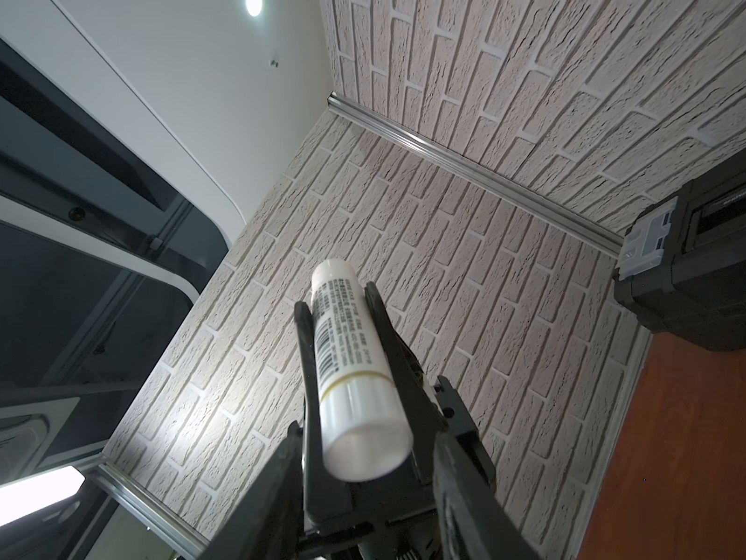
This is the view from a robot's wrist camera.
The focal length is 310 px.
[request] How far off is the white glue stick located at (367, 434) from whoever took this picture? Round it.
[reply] 3 in.
